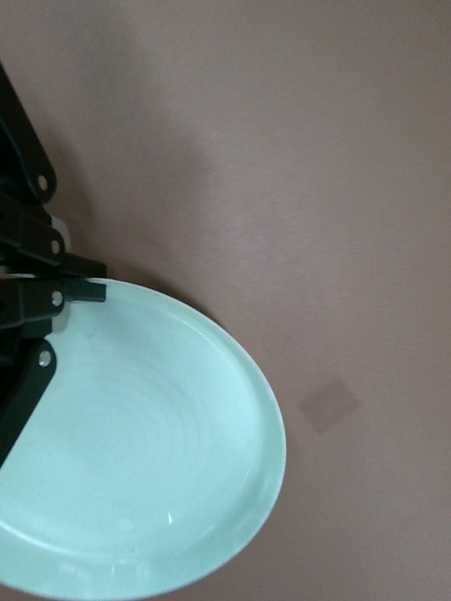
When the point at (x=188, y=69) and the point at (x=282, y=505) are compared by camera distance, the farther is the point at (x=282, y=505).
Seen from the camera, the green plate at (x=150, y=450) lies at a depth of 191 mm.
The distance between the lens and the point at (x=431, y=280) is 181 mm.
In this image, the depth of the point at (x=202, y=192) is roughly 166 mm.
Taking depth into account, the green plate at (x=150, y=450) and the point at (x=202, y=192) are 133 mm apart.
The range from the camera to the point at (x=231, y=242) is 172 mm.
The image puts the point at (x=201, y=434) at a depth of 187 mm.
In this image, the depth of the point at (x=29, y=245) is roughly 101 mm.
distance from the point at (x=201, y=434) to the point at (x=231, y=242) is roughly 98 mm
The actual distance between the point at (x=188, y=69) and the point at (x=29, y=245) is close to 108 mm.
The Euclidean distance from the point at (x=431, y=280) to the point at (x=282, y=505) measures 146 mm.
